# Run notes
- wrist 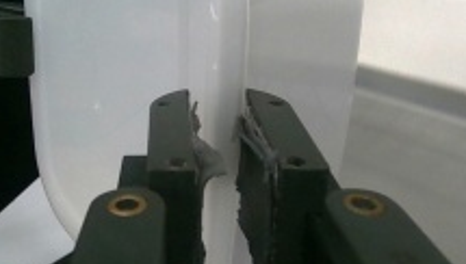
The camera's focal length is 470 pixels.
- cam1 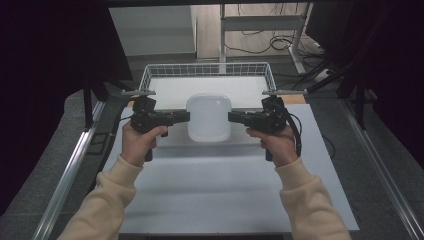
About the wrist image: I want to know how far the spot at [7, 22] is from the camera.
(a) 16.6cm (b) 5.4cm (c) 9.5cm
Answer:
(a) 16.6cm
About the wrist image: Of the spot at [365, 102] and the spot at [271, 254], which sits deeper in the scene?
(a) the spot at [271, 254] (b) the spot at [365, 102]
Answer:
(b) the spot at [365, 102]
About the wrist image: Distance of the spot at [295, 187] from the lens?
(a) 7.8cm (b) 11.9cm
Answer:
(a) 7.8cm
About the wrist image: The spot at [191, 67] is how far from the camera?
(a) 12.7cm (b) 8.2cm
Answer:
(a) 12.7cm
